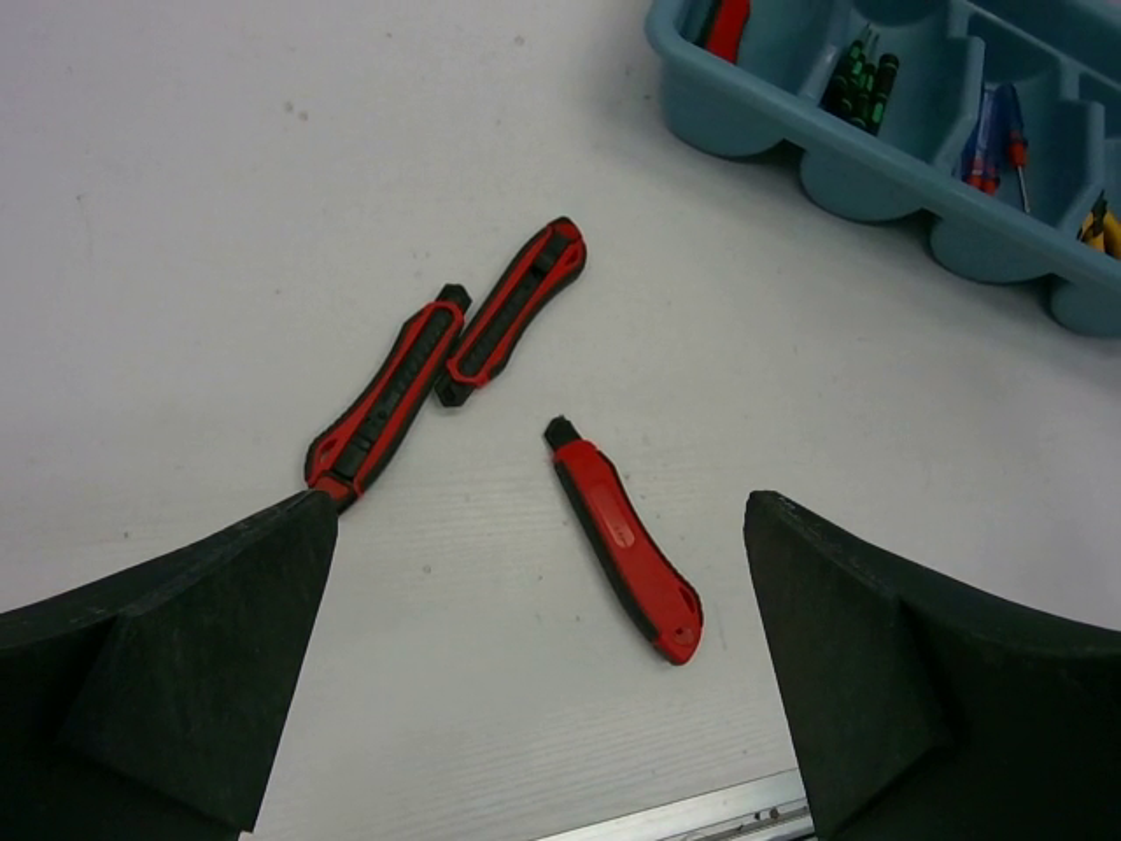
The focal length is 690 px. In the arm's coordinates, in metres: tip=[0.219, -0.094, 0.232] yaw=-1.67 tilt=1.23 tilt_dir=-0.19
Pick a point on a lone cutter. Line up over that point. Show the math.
Lone cutter: at (622, 561)
Spot straight below the gripper: (444, 601)
Error right in the picture ≈ 0.098 m
Error up in the picture ≈ 0.023 m
Picture right, in the arm's axes = (cos(yaw), sin(yaw)) = (cos(-1.67), sin(-1.67)) = (-0.099, -0.995)
Picture up, in the arm's axes = (-sin(yaw), cos(yaw)) = (0.995, -0.099)
Move = error right × picture right + error up × picture up = 0.098 × (-0.099, -0.995) + 0.023 × (0.995, -0.099) = (0.013, -0.100) m
Target = tip + move = (0.219, -0.094) + (0.013, -0.100) = (0.232, -0.194) m
Distance to move = √(0.013² + (-0.100)²) = 0.101 m
Lined up before the move (within 0.02 m)? 0.101 ≥ 0.02, so no
